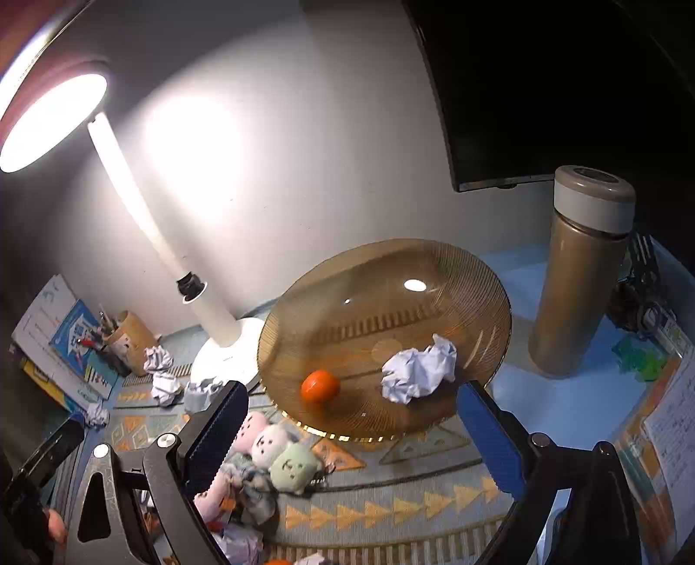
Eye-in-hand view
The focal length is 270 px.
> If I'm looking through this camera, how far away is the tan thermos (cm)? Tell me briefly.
The estimated depth of the tan thermos from the camera is 14.6 cm.
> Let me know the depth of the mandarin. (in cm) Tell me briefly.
The range from the camera to the mandarin is 25.6 cm.
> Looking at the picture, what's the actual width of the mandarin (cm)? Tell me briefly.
Width-wise, the mandarin comes in at 3.8 cm.
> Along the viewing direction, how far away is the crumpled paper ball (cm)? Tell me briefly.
From where the picture was taken, the crumpled paper ball is about 22.9 cm away.
